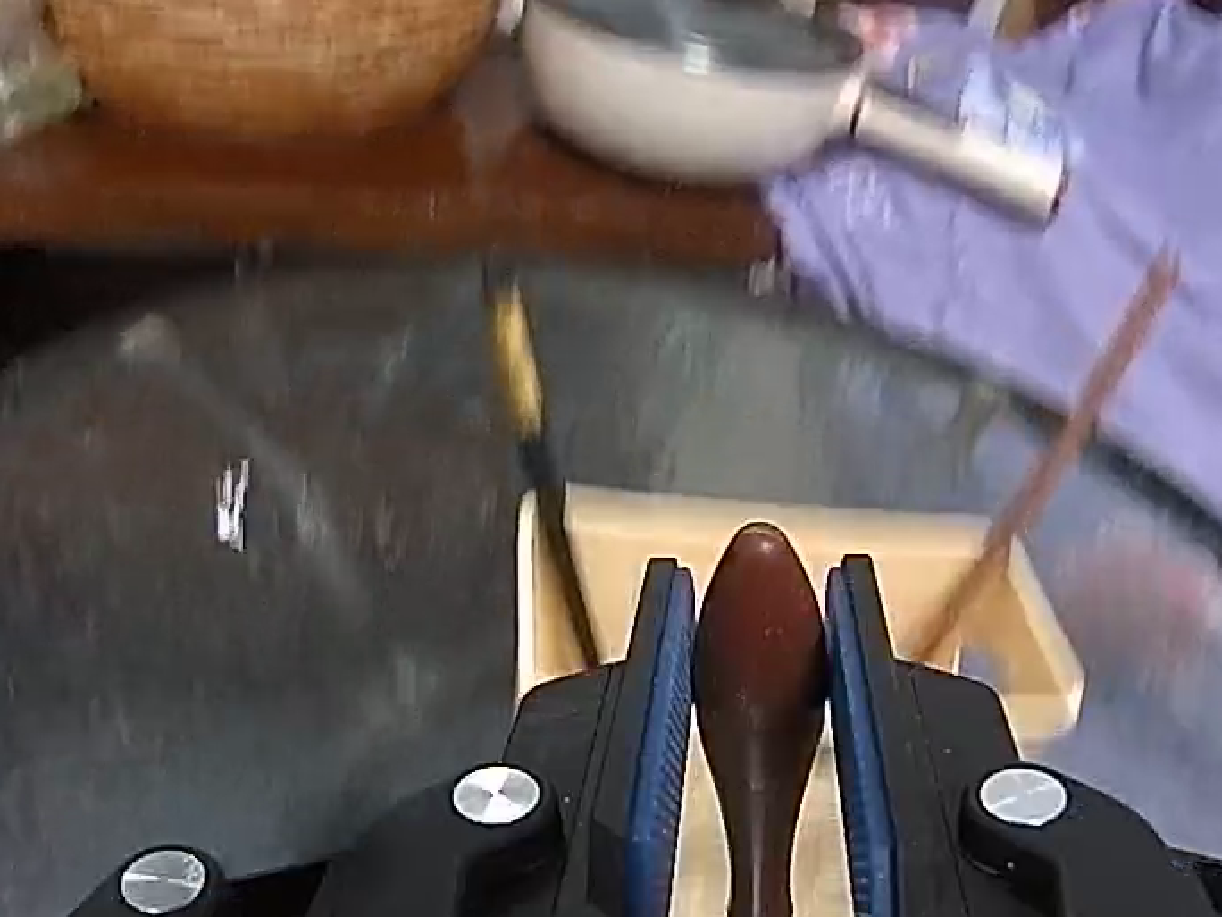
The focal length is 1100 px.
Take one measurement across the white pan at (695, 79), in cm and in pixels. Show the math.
Real size ≈ 38.8 cm
Opposite edges: (520, 37), (999, 140)
Size in pixels = √((999 − 520)² + (140 − 37)²) = 490 px
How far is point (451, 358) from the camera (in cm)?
59.9
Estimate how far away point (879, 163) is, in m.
0.896
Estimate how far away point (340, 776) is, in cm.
35.3
